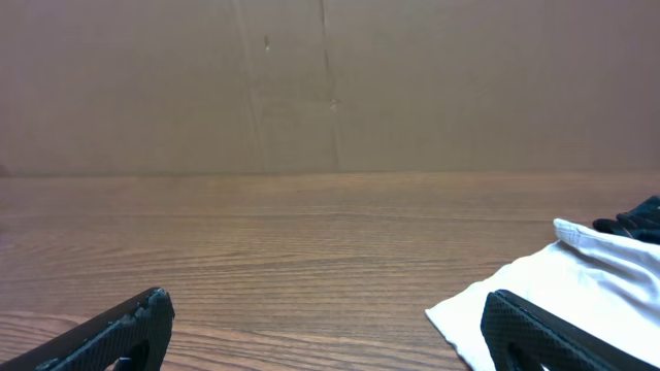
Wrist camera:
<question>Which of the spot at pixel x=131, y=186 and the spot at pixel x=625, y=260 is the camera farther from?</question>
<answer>the spot at pixel x=131, y=186</answer>
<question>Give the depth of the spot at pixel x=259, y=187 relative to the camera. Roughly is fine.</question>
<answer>62cm</answer>
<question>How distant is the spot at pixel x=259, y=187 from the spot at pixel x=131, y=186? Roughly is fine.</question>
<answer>28cm</answer>
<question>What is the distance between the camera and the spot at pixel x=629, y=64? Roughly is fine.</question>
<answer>49cm</answer>
